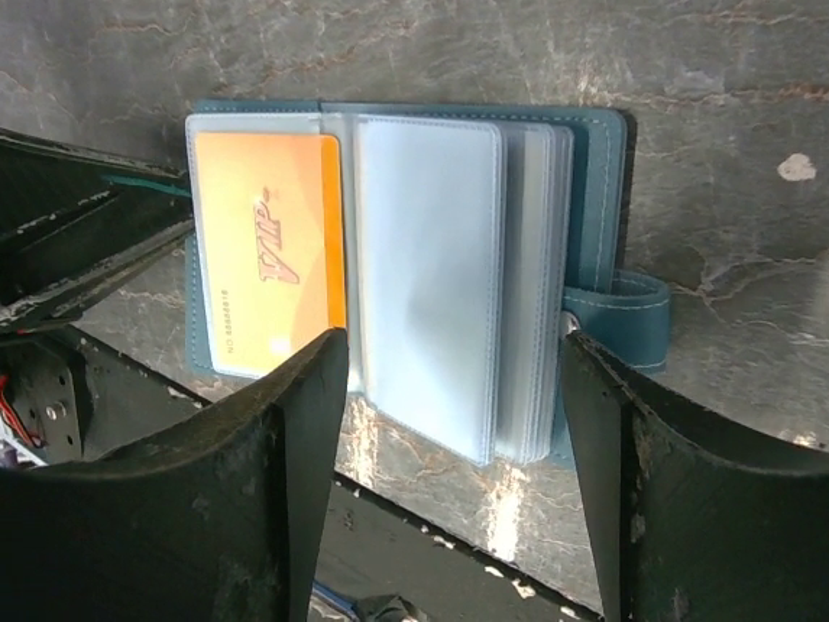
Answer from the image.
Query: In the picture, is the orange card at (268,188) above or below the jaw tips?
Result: above
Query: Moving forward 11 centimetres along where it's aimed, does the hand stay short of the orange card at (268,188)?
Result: no
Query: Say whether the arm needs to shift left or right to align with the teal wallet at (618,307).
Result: right
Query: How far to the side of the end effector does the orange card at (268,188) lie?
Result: 6.1 centimetres to the left
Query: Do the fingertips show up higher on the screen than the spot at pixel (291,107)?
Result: no
